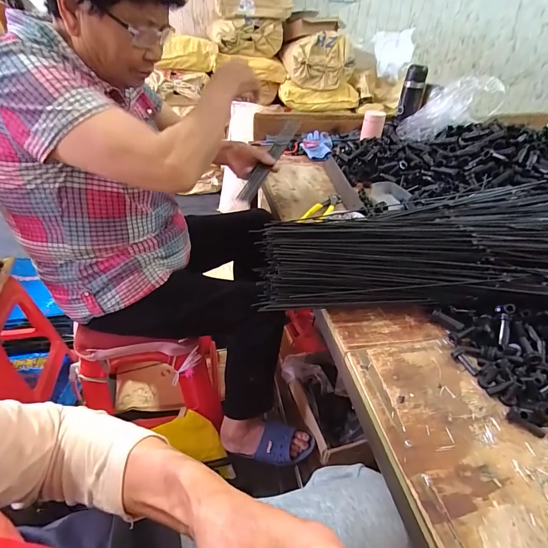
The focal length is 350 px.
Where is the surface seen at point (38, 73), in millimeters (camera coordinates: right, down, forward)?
(-343, -292, 503)

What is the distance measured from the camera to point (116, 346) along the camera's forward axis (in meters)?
0.833

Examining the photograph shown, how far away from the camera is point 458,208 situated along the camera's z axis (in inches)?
24.51

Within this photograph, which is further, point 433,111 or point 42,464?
point 433,111

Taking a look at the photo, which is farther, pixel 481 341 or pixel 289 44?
pixel 289 44

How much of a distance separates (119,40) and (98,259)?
39.3 cm

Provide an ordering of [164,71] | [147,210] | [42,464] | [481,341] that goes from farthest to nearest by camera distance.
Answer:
[164,71]
[147,210]
[481,341]
[42,464]

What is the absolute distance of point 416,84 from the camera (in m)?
1.084

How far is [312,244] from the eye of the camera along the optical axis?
21.56 inches

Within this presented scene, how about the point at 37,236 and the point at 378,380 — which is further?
the point at 37,236

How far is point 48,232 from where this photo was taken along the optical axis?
26.15 inches

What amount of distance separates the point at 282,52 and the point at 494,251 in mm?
2142

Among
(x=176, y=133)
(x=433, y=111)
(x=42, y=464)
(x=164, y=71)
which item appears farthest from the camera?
(x=164, y=71)

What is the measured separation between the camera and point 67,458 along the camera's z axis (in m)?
0.323

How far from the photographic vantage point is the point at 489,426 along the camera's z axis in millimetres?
406

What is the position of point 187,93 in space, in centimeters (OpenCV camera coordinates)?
(-51.3, -107.2, 207.6)

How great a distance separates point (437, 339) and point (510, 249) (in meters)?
0.176

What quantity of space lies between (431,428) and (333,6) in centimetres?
266.3

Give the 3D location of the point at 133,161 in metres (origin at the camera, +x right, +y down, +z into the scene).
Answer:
(-0.219, -0.175, 0.542)

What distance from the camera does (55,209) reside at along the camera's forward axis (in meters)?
0.639

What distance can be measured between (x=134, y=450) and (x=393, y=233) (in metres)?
0.450

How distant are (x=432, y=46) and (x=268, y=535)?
2.919m

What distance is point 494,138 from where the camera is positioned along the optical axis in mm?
819
